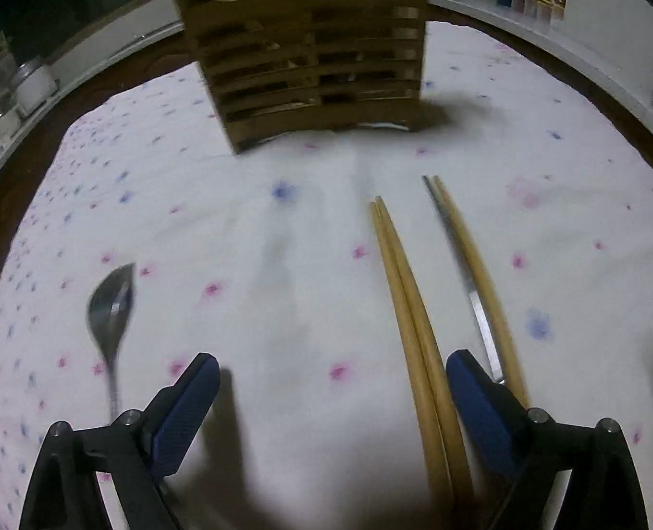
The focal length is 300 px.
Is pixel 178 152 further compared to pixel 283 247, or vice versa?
pixel 178 152

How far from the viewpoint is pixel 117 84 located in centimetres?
82.2

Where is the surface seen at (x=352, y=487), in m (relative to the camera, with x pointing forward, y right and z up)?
(0.089, 0.010, -0.084)

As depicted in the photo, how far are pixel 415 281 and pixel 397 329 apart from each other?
26 mm

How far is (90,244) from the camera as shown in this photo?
0.576ft

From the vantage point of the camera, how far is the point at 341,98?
0.606 feet

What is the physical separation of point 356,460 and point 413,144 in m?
0.192

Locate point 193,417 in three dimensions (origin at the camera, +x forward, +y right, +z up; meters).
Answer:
(0.085, -0.046, -0.053)

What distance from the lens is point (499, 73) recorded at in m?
0.268

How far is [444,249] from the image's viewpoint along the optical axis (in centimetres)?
14.1

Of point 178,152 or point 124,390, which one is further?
point 178,152

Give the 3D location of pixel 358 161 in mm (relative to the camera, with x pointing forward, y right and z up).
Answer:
(182, 20, 67)

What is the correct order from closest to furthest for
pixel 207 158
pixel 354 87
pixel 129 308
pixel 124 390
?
pixel 124 390 → pixel 129 308 → pixel 354 87 → pixel 207 158

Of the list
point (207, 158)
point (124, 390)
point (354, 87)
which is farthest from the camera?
point (207, 158)

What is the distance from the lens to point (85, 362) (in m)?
0.124

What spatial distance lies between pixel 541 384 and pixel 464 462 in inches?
1.99

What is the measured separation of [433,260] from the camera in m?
0.138

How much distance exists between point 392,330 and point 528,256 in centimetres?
8.8

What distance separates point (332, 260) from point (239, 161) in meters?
0.110

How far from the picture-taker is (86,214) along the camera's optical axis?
7.78 inches

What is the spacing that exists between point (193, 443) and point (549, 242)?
0.212m

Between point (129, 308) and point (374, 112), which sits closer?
point (129, 308)

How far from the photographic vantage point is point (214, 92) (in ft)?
0.533
